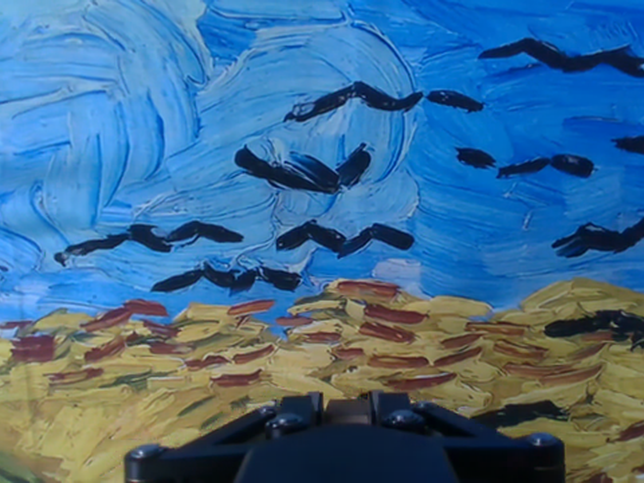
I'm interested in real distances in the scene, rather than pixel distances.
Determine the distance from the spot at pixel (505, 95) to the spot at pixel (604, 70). about 2.1 inches
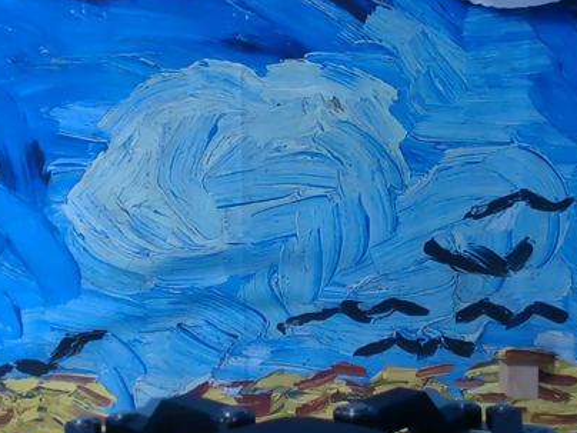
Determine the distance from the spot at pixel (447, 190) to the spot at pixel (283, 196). about 4.3 inches
